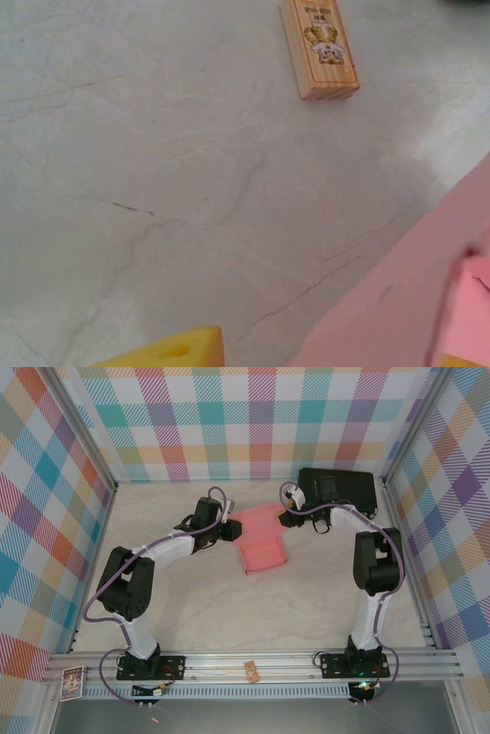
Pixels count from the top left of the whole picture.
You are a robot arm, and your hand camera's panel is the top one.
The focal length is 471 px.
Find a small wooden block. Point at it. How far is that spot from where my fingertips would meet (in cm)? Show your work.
Where the fingertips would meet: at (280, 352), depth ≈ 9.3 cm
Small wooden block: at (319, 60), depth ≈ 24.1 cm
Forward = object depth - fingertip depth = 24.1 - 9.3 = 14.8 cm
Right of the fingertips ≈ 2.1 cm
Down from the fingertips ≈ -9.4 cm
Distance = √(forward² + right² + down²) = √(14.8² + 2.1² + (-9.4)²) = 17.7 cm
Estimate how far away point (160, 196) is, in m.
0.203
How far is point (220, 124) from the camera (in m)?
0.225
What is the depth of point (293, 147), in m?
0.236
